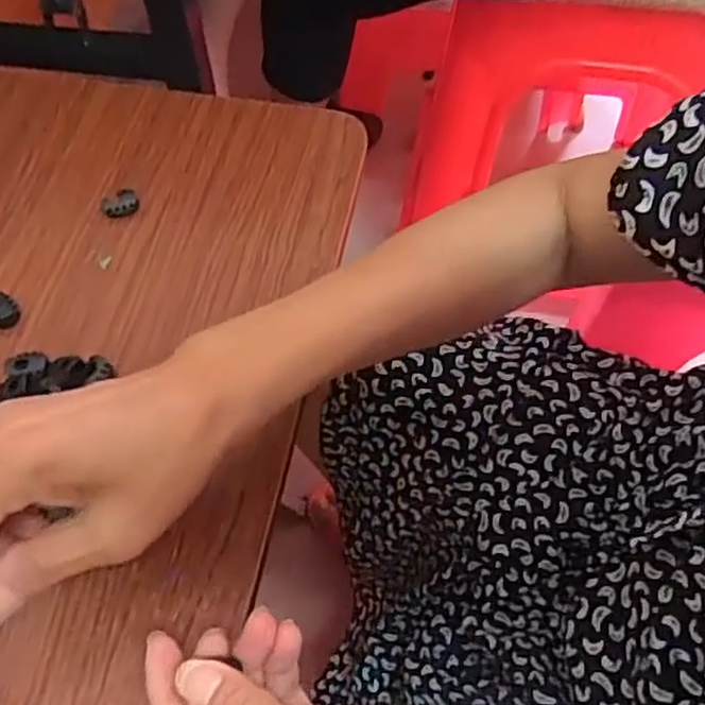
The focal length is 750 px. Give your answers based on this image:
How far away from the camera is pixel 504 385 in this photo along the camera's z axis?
51.9 centimetres

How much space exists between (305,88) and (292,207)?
0.538 metres

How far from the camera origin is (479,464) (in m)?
0.523

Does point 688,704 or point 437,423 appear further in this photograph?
point 437,423

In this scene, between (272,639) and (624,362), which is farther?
(624,362)

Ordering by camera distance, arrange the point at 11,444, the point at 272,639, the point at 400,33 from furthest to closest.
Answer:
the point at 400,33 > the point at 272,639 > the point at 11,444

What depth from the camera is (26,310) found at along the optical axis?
428 millimetres

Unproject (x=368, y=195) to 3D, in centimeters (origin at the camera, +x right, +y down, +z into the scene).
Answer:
(2.4, -22.6, 108.4)

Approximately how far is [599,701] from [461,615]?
14.8 cm

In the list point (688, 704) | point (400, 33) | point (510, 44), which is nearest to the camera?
point (688, 704)

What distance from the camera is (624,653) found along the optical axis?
0.424 meters

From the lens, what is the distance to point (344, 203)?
475 millimetres

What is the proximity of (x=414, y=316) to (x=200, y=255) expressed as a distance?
15.5 cm

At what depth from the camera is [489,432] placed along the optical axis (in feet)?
1.699

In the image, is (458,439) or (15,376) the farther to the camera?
(458,439)

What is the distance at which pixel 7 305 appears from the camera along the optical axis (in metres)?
0.423

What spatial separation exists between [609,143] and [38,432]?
3.630 ft

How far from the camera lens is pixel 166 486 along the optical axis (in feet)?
0.947

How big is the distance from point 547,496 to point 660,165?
0.246 metres

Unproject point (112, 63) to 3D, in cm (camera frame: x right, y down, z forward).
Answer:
(-19.1, -22.9, 59.6)

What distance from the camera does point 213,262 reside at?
0.453 m

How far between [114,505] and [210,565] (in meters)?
0.091

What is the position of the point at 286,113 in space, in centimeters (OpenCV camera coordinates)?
(-4.5, -16.1, 50.5)
